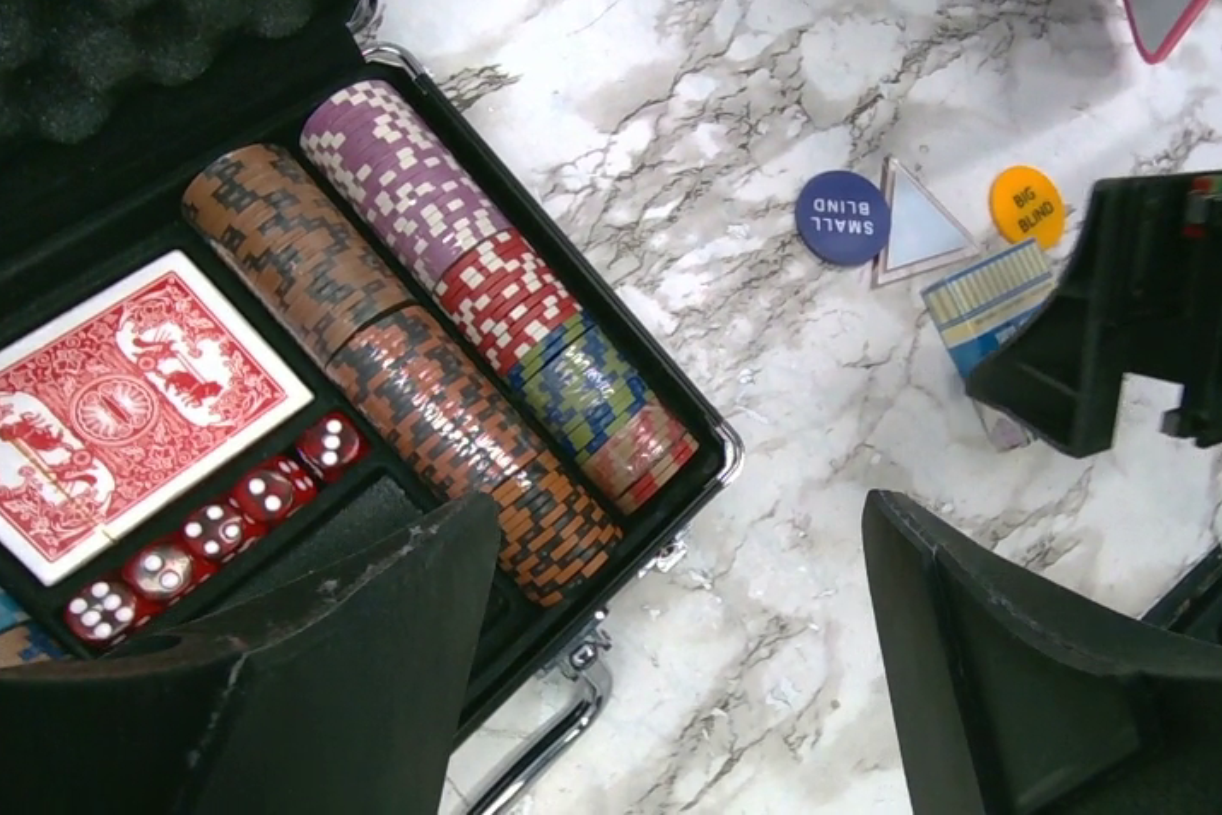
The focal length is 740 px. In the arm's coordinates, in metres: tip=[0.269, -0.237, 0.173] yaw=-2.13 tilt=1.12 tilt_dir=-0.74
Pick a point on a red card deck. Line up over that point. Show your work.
Red card deck: pixel (146, 386)
Going straight down, the gripper lands at: (582, 534)
Gap right in the image: about -0.137 m
Gap up in the image: about 0.044 m
Image right, in the arm's axes = (cos(yaw), sin(yaw)) = (cos(-2.13), sin(-2.13)) = (-0.531, -0.848)
Image up, in the arm's axes = (-sin(yaw), cos(yaw)) = (0.848, -0.531)
Move = gap right * image right + gap up * image up = -0.137 * (-0.531, -0.848) + 0.044 * (0.848, -0.531) = (0.110, 0.093) m
Goal = tip + move = (0.269, -0.237) + (0.110, 0.093) = (0.379, -0.144) m
Distance to move = sqrt(0.110^2 + 0.093^2) = 0.144 m
Lined up before moving (within 0.02 m)? 0.144 >= 0.02, so no
